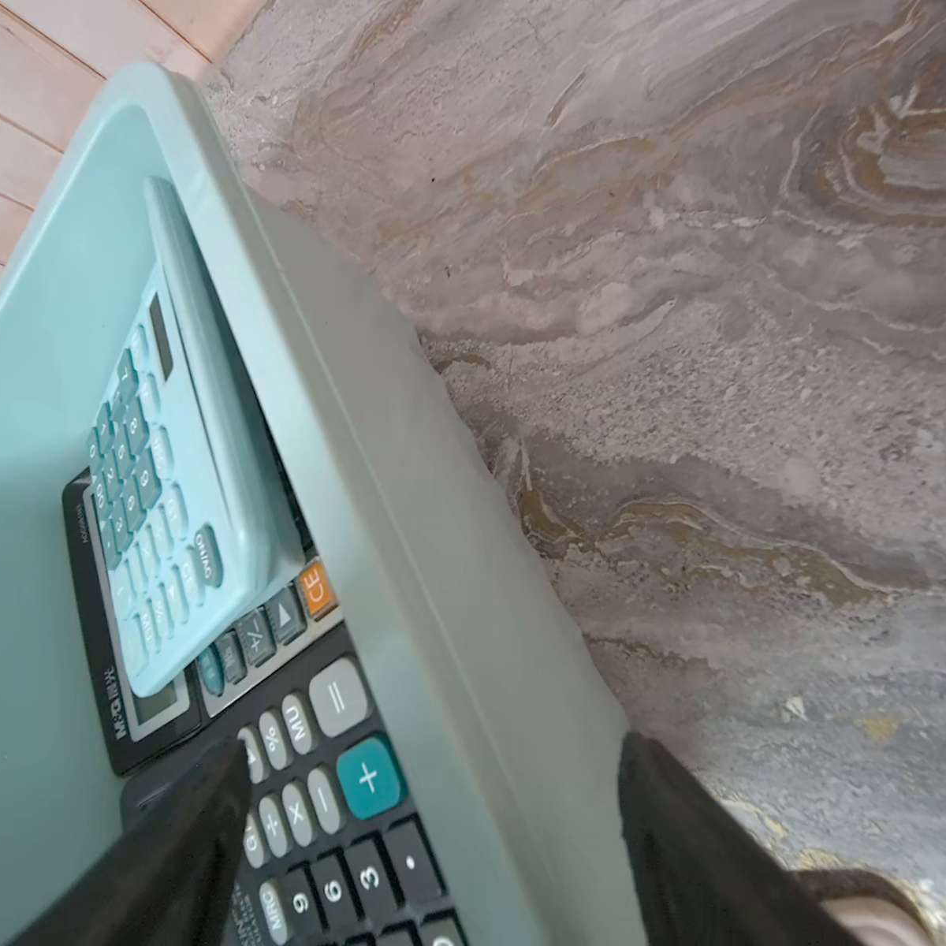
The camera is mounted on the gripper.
**Which way is the teal calculator seen at (167,469) from the gripper, left or right? Use a full sentence.**
Relative to my fingers, the teal calculator seen at (167,469) is on my left.

**Which way is the black calculator seen at (343,827) from the gripper, left or right? Use a full sentence.**
Relative to my fingers, the black calculator seen at (343,827) is on my left.

**How much approach distance remains between the fingertips and the teal calculator seen at (167,469)? Use a full sentence.**
The remaining forward travel before the fingers are even with the teal calculator seen at (167,469) is 97 millimeters.

